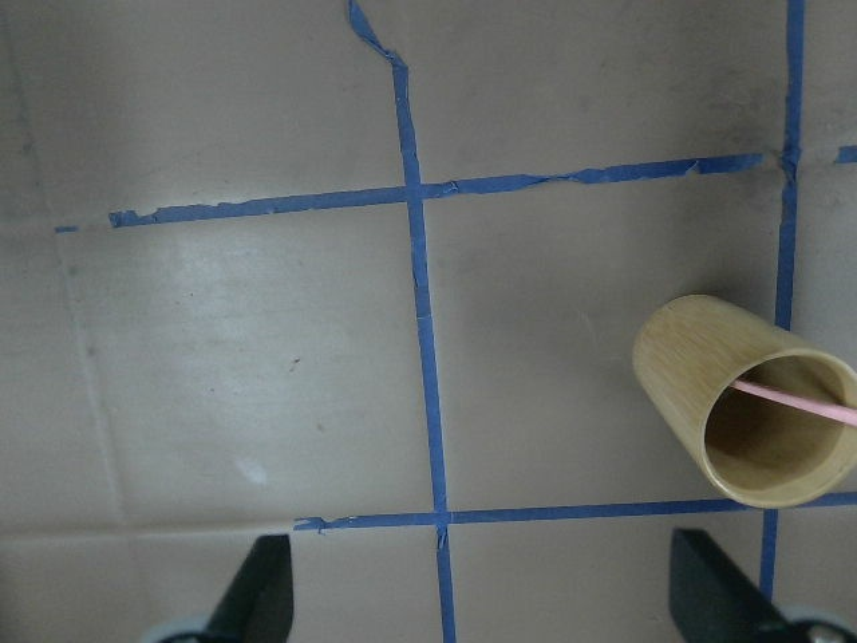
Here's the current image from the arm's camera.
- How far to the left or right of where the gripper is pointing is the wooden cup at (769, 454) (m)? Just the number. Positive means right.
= 0.176
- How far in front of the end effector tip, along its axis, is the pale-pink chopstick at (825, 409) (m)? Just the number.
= 0.145
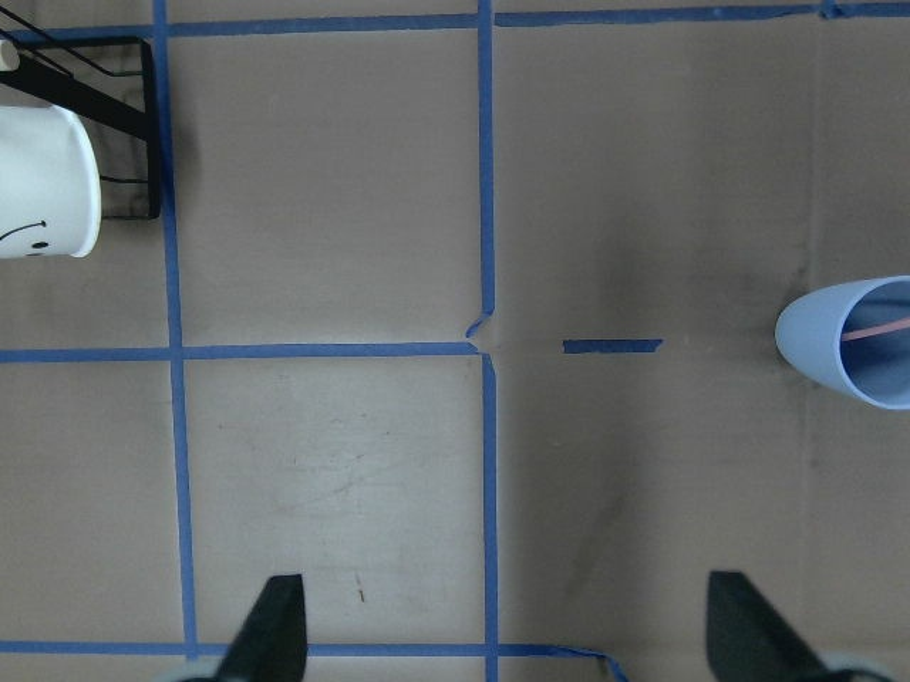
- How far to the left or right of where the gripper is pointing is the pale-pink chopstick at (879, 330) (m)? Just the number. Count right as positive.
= 0.274
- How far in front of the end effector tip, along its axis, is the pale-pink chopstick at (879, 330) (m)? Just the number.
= 0.290
